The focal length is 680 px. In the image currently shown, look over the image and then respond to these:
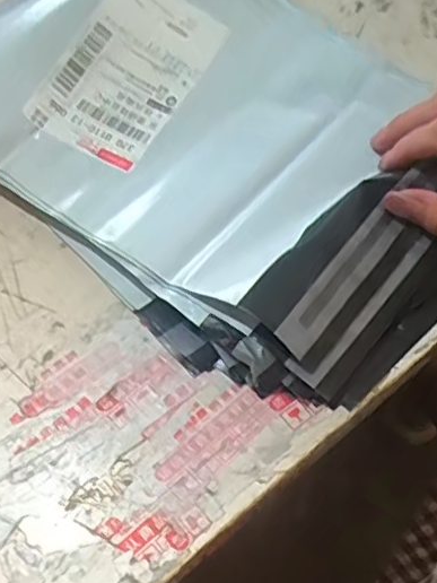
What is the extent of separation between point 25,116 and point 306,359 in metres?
0.222

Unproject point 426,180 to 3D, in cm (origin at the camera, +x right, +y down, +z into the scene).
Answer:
(11.4, -6.0, 37.4)

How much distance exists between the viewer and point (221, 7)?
0.461 meters

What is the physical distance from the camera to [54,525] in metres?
0.304

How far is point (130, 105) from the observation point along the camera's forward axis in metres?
0.426

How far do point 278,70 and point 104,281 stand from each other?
7.05 inches

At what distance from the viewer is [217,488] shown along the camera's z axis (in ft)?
1.017

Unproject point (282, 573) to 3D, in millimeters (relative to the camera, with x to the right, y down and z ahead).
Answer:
(98, 431, 996)

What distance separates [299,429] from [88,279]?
14.3 cm

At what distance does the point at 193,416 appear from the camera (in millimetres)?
332

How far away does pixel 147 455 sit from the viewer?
0.320 m

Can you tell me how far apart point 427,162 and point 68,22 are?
0.235 metres

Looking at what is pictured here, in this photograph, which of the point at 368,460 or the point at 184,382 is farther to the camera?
the point at 368,460

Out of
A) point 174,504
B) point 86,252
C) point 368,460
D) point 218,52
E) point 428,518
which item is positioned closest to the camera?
point 174,504

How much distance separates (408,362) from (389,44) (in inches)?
9.55

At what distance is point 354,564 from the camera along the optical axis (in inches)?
38.02

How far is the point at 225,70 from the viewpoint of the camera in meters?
0.438

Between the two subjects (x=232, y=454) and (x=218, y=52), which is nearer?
(x=232, y=454)

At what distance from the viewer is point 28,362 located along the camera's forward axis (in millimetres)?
351

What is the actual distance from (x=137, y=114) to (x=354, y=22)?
179 mm

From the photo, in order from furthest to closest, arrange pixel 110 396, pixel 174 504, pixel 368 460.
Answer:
pixel 368 460 > pixel 110 396 > pixel 174 504

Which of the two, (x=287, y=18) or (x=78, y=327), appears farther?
(x=287, y=18)

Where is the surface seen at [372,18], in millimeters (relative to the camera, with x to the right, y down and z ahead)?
(108, -190, 489)
